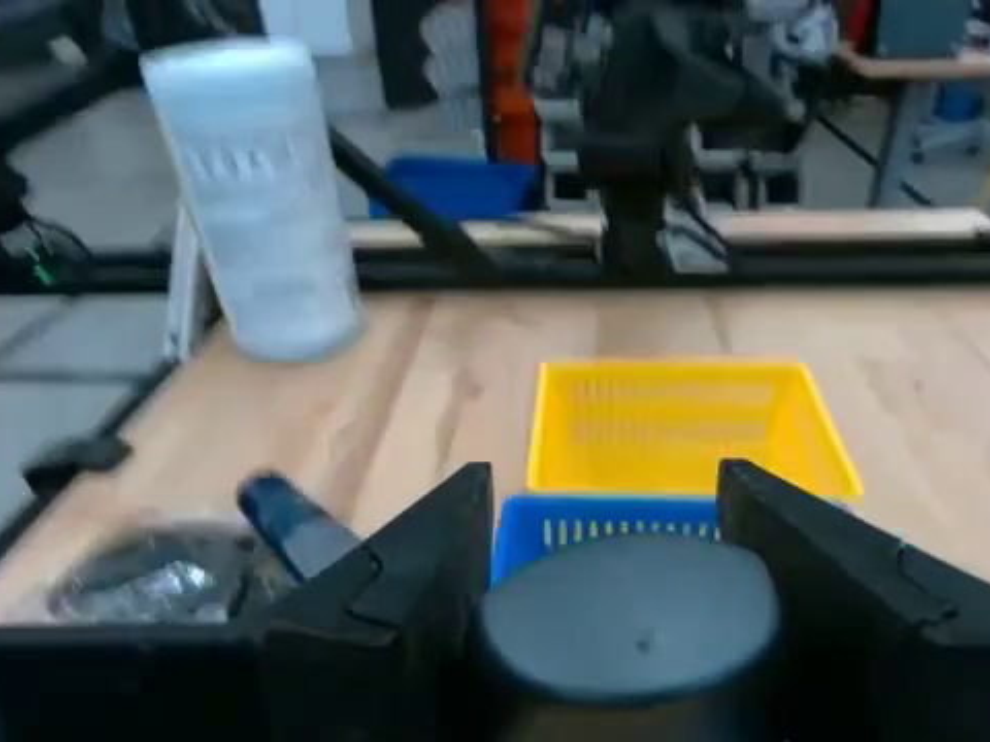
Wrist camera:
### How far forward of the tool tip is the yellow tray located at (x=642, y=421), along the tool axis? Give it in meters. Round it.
Close to 0.28 meters.

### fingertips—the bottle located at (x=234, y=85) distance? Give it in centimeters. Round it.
The fingertips are 41 centimeters from the bottle located at (x=234, y=85).

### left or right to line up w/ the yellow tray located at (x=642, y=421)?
Right, no doubt.

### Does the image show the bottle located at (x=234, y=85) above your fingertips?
Yes.

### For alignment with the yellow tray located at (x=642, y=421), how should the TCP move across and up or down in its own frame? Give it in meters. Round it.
In the gripper's own frame, pointing the fingers straight at the yellow tray located at (x=642, y=421) calls for a shift of 0.05 meters to the right and 0.12 meters down.

